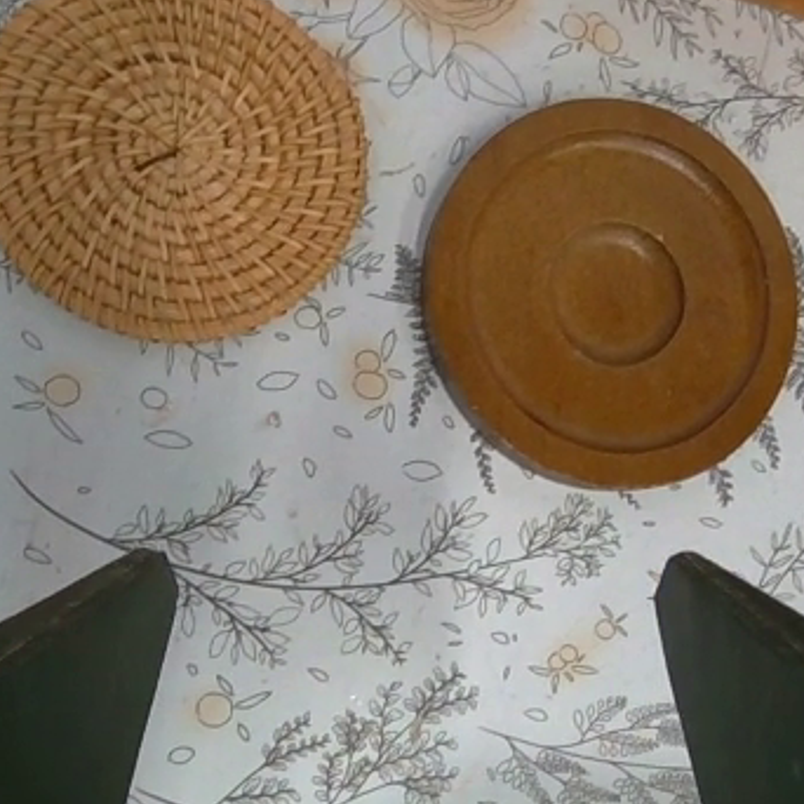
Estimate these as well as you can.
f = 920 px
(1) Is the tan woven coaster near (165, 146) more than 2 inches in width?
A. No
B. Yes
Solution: B
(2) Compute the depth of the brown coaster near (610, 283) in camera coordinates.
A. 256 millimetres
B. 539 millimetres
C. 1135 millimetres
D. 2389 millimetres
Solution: A
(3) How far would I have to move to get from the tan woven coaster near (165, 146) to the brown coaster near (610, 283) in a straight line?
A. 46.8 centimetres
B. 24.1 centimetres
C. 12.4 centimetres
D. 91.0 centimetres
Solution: C
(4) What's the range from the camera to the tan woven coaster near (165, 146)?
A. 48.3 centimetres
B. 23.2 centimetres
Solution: B
